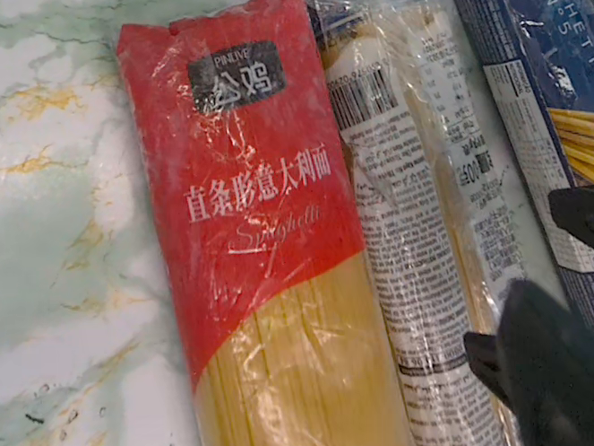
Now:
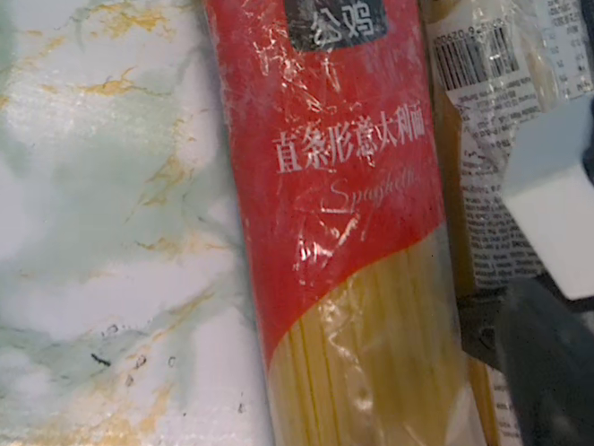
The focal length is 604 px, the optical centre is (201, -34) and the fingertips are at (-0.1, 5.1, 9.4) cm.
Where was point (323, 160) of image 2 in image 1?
[229, 207]
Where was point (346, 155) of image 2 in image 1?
[249, 200]
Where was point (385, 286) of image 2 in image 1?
[292, 313]
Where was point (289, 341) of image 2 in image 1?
[208, 375]
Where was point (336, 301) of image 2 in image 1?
[246, 331]
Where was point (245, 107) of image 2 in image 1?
[159, 167]
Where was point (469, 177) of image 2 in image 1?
[362, 207]
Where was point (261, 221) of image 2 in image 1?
[179, 268]
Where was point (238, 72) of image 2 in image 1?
[151, 135]
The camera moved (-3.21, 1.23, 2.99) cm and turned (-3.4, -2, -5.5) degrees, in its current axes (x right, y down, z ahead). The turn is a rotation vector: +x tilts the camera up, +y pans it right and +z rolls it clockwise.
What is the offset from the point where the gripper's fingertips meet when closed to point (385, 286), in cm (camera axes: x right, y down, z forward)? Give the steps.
Match in image 1: (292, 313)
Lens distortion: small
Without the rotation = (292, 313) rotated by (3.4, 2, 5.5) degrees = (279, 276)
Parallax in x = 279 − 385 = -106 px
Pixels from centre = 279 − 201 = 78 px
Depth = (focal length × move right − pixels from centre × move ahead) ÷ parallax = (604 × (-3.21) − 78 × 2.99) ÷ (-106) = (-1938.84 − 233.22) ÷ (-106) = -2172.06 ÷ (-106) = 20.5 cm
Right of the camera ≈ 6.2 cm
Down from the camera ≈ 10.2 cm
From the fingertips = (right, down, depth) − fingertips = (6.2, 10.2, 20.5) − (-0.1, 5.1, 9.4) = (6.3, 5.1, 11.1) cm
Between the fingers? no
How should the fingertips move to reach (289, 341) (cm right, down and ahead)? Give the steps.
Match in image 1: (208, 375)
Lens distortion: small
Without the rotation = (208, 375) rotated by (3.4, 2, 5.5) degrees = (192, 325)
Parallax in x = 192 − 289 = -97 px
Pixels from centre = 192 − 201 = -9 px
Depth = (focal length × move right − pixels from centre × move ahead) ÷ parallax = (604 × (-3.21) − (-9) × 2.99) ÷ (-97) = (-1938.84 − (-26.91)) ÷ (-97) = -1911.93 ÷ (-97) = 19.7 cm
Right of the camera ≈ 2.9 cm
Down from the camera ≈ 11.5 cm
From the fingertips = (right, down, depth) − fingertips = (2.9, 11.5, 19.7) − (-0.1, 5.1, 9.4) = (3.0, 6.4, 10.3) cm
Between the fingers? no
